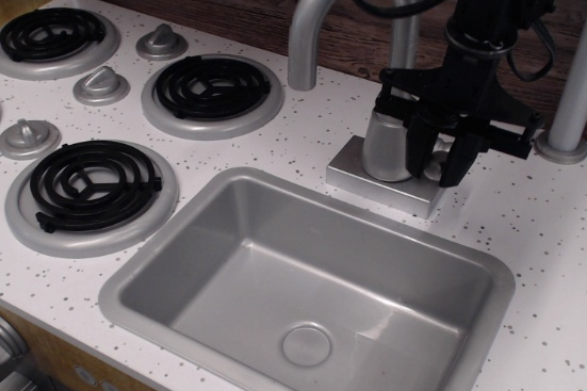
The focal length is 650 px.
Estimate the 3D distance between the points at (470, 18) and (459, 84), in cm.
4.0
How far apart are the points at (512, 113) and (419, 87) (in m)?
0.057
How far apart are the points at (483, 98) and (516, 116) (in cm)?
2.4
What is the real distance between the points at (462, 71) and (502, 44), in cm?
2.7
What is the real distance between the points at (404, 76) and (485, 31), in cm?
6.7
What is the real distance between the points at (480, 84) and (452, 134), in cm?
4.5
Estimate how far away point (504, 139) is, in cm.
39.5
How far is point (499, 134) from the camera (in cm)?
39.8
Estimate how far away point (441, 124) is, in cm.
40.6
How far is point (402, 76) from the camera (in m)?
0.402
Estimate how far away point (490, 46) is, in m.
0.347
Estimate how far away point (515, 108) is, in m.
0.386
